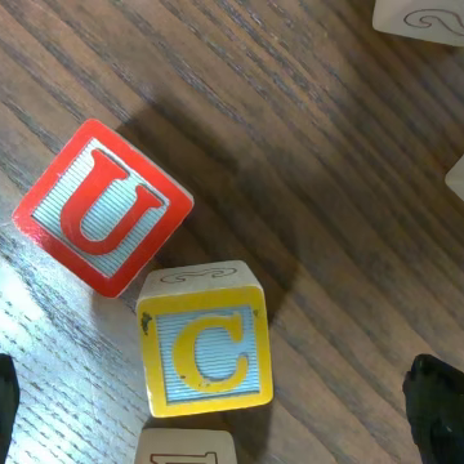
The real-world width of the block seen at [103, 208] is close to 29 mm.
